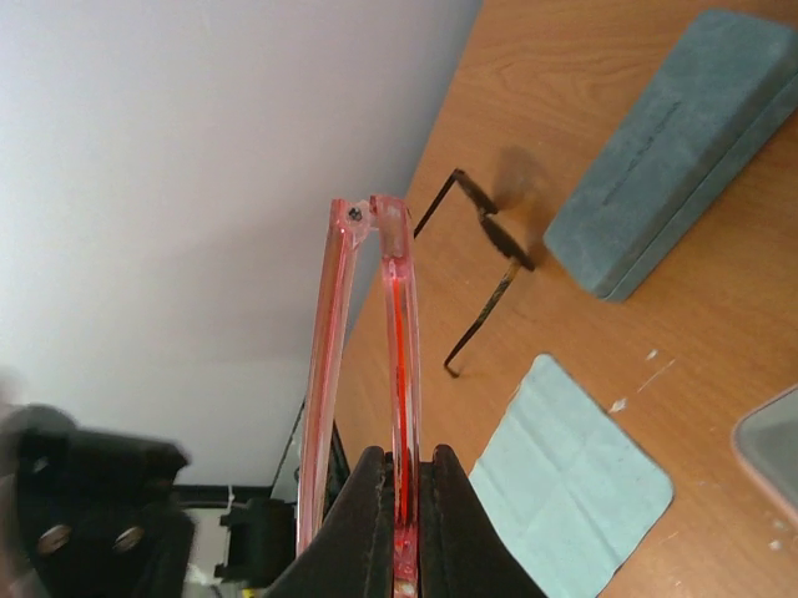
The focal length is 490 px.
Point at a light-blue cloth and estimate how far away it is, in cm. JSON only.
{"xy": [571, 495], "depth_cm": 31.8}
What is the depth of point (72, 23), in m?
0.52
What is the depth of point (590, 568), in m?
0.29
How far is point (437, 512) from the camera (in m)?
0.07
